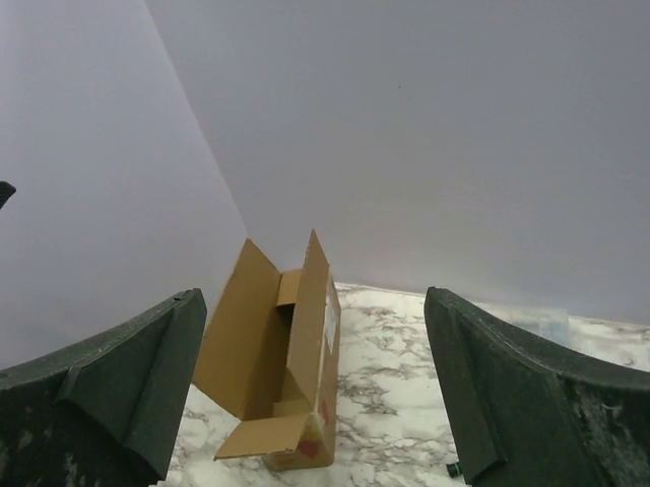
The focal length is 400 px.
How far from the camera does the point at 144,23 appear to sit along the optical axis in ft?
3.002

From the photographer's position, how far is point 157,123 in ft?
3.147

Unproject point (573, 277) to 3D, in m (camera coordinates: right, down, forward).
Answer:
(0.476, 0.060, 0.766)

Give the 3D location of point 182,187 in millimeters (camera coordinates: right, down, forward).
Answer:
(-377, -153, 1025)

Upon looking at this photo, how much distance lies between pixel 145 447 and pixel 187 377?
0.104ft

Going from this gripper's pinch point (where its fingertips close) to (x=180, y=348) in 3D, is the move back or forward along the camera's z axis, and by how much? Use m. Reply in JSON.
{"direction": "back", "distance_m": 0.024}

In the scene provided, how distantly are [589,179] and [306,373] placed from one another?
0.565 meters

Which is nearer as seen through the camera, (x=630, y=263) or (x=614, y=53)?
(x=614, y=53)

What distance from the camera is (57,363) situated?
81mm

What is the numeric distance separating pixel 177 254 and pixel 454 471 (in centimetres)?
78.8

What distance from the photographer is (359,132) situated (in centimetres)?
82.8

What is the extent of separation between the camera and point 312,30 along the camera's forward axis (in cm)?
75.1

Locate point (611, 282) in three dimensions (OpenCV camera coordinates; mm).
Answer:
(529, 67, 733)

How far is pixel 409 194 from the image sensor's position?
0.852 metres

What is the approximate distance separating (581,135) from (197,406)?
0.903m

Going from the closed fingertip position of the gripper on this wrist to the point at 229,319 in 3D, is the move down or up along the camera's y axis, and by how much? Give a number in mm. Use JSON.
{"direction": "down", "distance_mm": 112}

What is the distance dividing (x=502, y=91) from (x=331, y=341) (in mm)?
546

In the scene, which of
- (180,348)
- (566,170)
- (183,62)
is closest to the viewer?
(180,348)

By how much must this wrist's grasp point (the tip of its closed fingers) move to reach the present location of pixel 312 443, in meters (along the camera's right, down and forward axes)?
(-0.020, 0.295, 0.481)

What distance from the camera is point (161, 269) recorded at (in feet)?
3.248

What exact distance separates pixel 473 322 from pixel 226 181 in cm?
110.4

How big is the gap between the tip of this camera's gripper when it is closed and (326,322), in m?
0.648

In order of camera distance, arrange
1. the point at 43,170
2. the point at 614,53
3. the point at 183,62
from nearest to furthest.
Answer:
the point at 614,53 < the point at 43,170 < the point at 183,62

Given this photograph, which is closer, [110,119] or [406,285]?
[110,119]

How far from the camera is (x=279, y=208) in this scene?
109.0 cm

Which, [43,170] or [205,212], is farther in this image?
[205,212]

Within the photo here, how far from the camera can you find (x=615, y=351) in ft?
2.326
